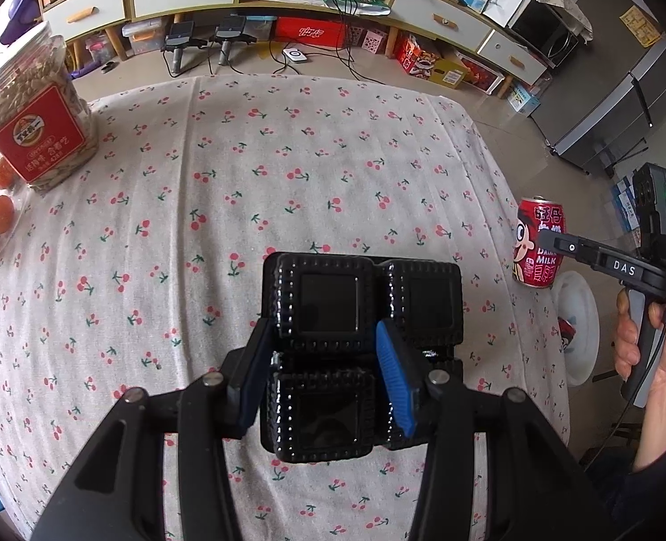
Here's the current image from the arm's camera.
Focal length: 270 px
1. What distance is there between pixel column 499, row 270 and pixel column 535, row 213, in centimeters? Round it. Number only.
8
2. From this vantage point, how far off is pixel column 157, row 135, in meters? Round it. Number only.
0.19
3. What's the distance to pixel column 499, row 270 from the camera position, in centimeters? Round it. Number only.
25
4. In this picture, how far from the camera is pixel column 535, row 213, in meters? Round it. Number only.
0.19
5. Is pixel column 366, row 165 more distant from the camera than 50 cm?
No
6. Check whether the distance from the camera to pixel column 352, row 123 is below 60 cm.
Yes
